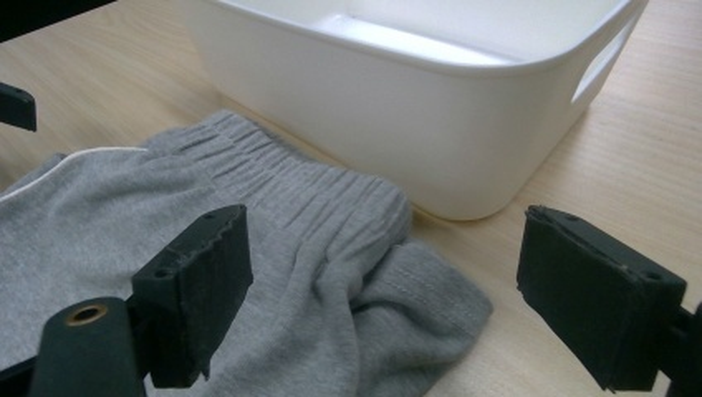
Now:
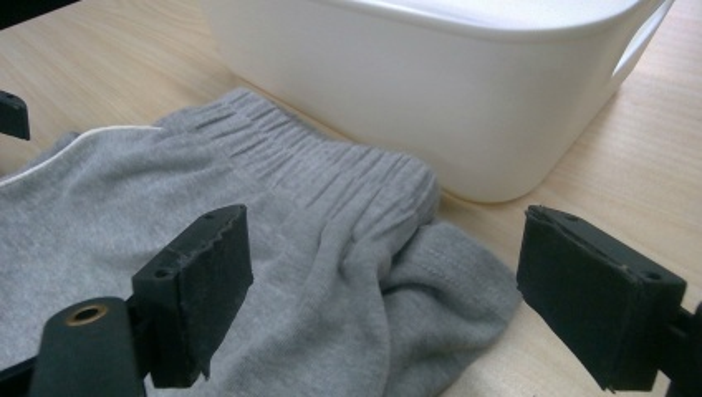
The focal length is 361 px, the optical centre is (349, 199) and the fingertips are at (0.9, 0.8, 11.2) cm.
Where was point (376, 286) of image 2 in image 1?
[346, 306]
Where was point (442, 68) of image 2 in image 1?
[411, 98]
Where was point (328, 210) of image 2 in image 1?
[304, 231]
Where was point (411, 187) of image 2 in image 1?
[382, 209]
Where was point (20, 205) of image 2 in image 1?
[6, 226]
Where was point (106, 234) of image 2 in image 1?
[91, 253]
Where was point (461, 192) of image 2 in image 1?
[434, 210]
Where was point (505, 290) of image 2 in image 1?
[472, 306]
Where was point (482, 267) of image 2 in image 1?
[449, 285]
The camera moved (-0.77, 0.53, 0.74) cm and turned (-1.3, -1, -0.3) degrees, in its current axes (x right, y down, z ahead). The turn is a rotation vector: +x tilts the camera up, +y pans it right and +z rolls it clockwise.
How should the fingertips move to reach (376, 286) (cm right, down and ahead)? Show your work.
In image 1: (346, 306)
Lens distortion: small
Corrected for the turn = (346, 306) rotated by (1.3, 1, 0.3) degrees = (352, 297)
Shift in x = 352 - 376 = -24 px
Pixels from centre = 352 - 349 = 3 px
Depth = (focal length * move right - pixels from centre * move ahead) / shift = (361 * (-0.77) - 3 * 0.74) / (-24) = (-277.97 - 2.22) / (-24) = -280.19 / (-24) = 11.7 cm
Right of the camera = (x - centre x) * depth / focal length = (376 - 349) * 11.7 / 361 = 0.9 cm
Down from the camera = (y - centre y) * depth / focal length = (286 - 199) * 11.7 / 361 = 2.8 cm
From the fingertips = (right, down, depth) - fingertips = (0.9, 2.8, 11.7) - (0.9, 0.8, 11.2) = (0.0, 2.0, 0.5) cm
Would closing now pinch that exact spot? no
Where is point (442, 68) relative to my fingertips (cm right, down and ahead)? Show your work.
In image 1: (411, 98)
Lens distortion: small
Corrected for the turn = (411, 98) rotated by (1.3, 1, 0.3) degrees = (418, 89)
Shift in x = 418 - 442 = -24 px
Pixels from centre = 418 - 349 = 69 px
Depth = (focal length * move right - pixels from centre * move ahead) / shift = (361 * (-0.77) - 69 * 0.74) / (-24) = (-277.97 - 51.06) / (-24) = -329.03 / (-24) = 13.7 cm
Right of the camera = (x - centre x) * depth / focal length = (442 - 349) * 13.7 / 361 = 3.5 cm
Down from the camera = (y - centre y) * depth / focal length = (68 - 199) * 13.7 / 361 = -5.0 cm
From the fingertips = (right, down, depth) - fingertips = (3.5, -5.0, 13.7) - (0.9, 0.8, 11.2) = (2.6, -5.8, 2.5) cm
Would closing now pinch that exact spot? no
